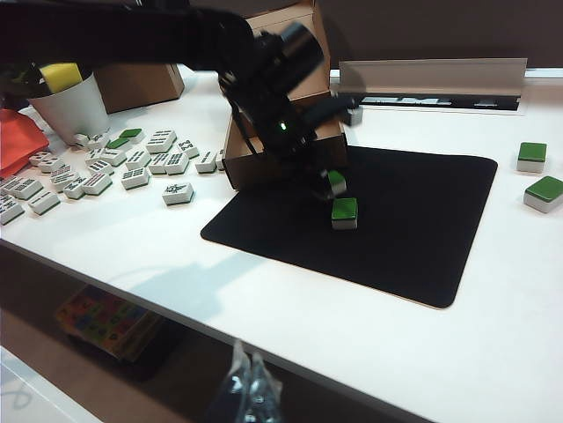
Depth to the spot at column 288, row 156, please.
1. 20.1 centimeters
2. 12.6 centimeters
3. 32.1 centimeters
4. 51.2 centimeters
4
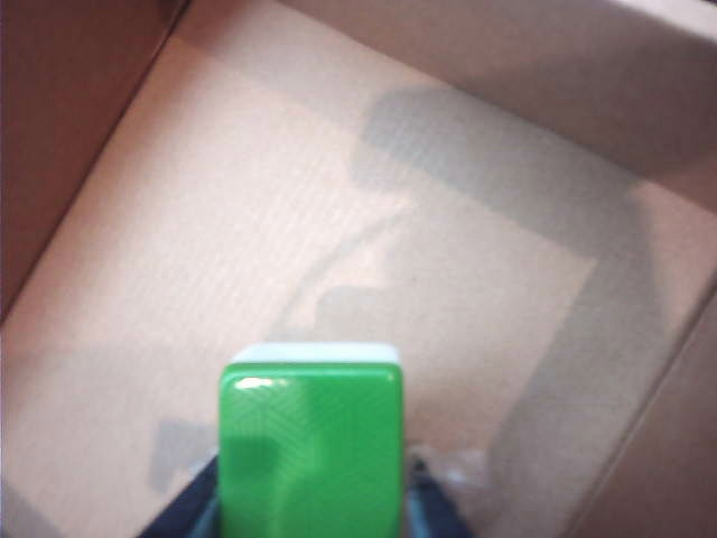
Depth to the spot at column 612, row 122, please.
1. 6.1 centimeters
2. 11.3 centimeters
2
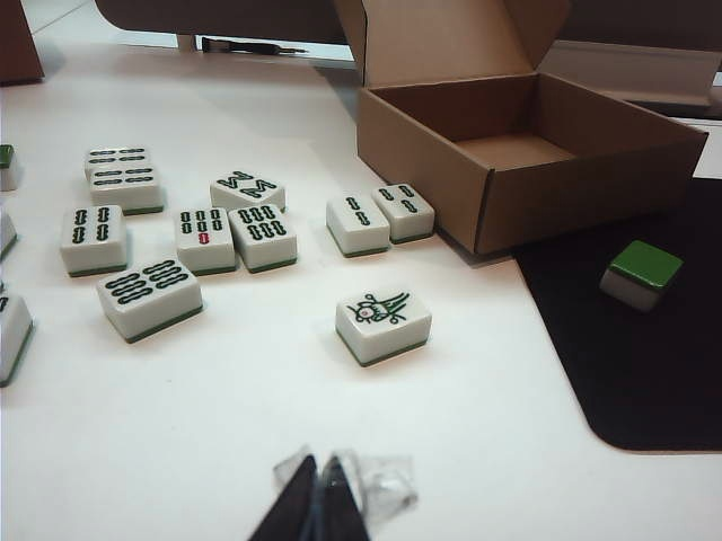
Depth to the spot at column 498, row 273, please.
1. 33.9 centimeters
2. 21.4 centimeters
1
